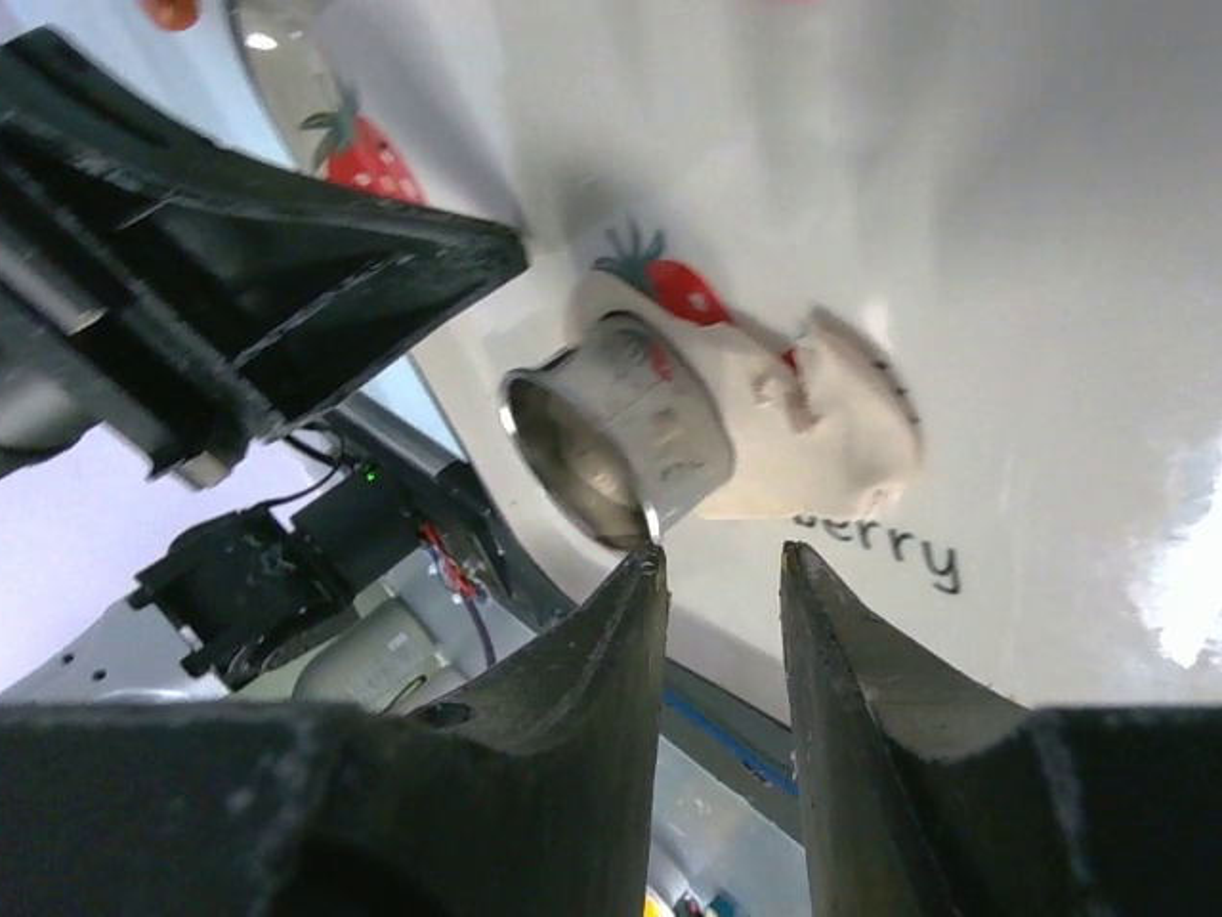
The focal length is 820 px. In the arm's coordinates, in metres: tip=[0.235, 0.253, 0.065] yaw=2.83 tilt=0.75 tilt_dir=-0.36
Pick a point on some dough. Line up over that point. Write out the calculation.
Dough: at (808, 430)
Spot straight below the gripper: (875, 422)
Gap right in the picture ≈ -0.015 m
Gap up in the picture ≈ -0.011 m
Picture right, in the arm's axes = (cos(yaw), sin(yaw)) = (cos(2.83), sin(2.83)) = (-0.952, 0.307)
Picture up, in the arm's axes = (-sin(yaw), cos(yaw)) = (-0.307, -0.952)
Move = gap right × picture right + gap up × picture up = -0.015 × (-0.952, 0.307) + (-0.011) × (-0.307, -0.952) = (0.018, 0.006) m
Goal = tip + move = (0.235, 0.253) + (0.018, 0.006) = (0.253, 0.259) m
Length of the move = √(0.018² + 0.006²) = 0.019 m
Lined up before moving (within 0.02 m)? 0.019 < 0.02, so yes
